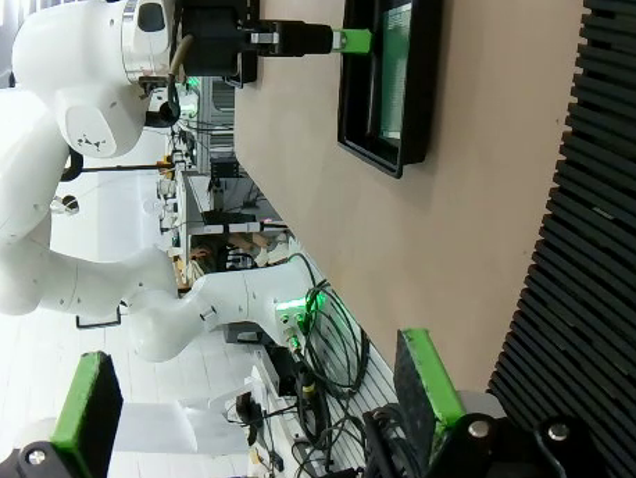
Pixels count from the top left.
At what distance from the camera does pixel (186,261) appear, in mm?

Somewhere near 2638 millimeters.

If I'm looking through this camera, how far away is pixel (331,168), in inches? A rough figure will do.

24 inches from the camera.

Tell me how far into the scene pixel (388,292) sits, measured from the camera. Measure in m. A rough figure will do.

0.49 meters.

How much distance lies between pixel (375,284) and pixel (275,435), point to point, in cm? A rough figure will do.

It comes to 87 centimeters.

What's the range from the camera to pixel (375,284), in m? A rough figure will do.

0.52 meters, roughly.

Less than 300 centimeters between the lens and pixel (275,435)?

yes

